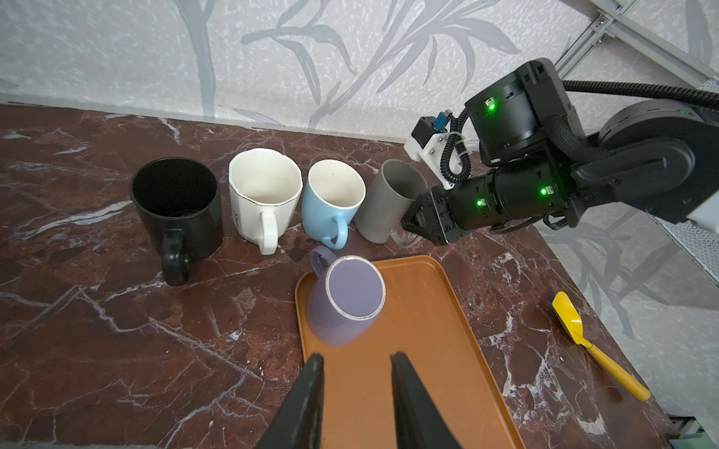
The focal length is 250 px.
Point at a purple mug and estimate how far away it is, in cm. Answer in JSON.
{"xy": [347, 304], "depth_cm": 27.8}
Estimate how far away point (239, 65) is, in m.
0.443
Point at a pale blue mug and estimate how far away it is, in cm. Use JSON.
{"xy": [324, 219], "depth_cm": 34.6}
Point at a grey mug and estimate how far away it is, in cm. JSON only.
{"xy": [388, 202], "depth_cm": 36.5}
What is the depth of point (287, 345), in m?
0.316
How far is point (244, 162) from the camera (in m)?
0.311
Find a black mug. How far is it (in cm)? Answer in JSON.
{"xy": [175, 202], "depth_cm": 32.9}
